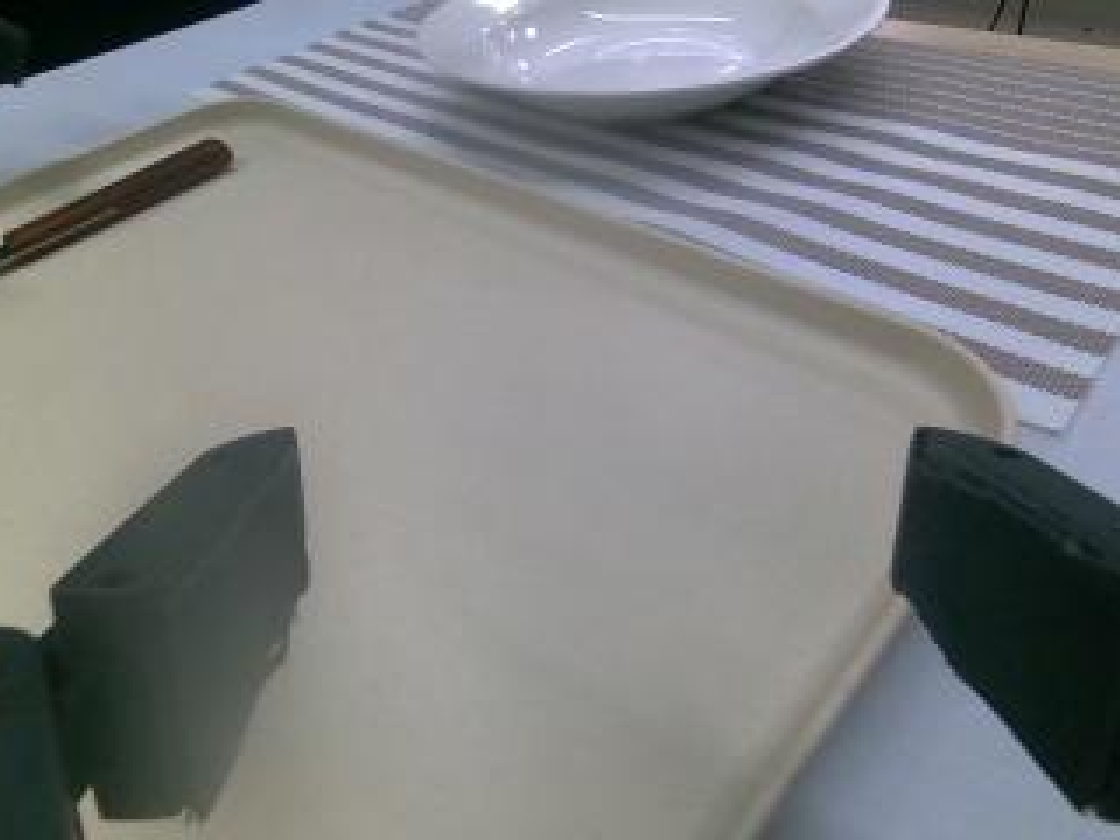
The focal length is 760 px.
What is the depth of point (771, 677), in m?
0.143
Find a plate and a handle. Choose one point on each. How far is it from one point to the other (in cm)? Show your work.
Plate: at (596, 61), depth ≈ 38.1 cm
Handle: at (204, 159), depth ≈ 33.1 cm
Difference across the image ≈ 18.8 cm
Depth difference = 38.1 - 33.1 = 5.0 cm
Straight-line distance = √(difference across the image² + depth difference²) = √(18.8² + 5.0²) = 19.5 cm
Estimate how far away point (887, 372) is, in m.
0.199
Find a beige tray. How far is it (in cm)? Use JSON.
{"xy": [607, 418], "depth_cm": 19.9}
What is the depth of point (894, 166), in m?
0.286
